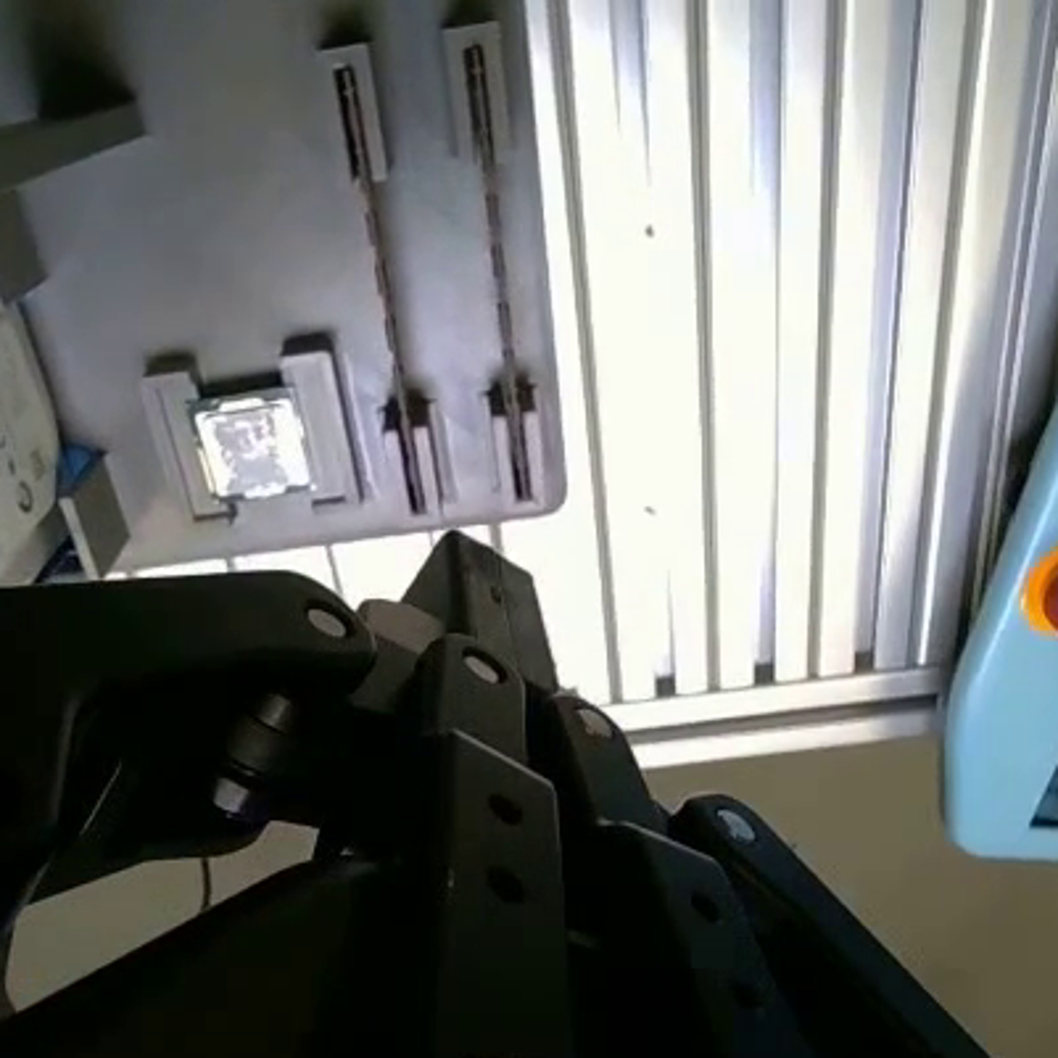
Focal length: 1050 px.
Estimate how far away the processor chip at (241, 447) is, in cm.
36.7
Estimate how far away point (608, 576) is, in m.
0.400
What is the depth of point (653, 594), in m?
0.404
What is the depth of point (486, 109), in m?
0.299
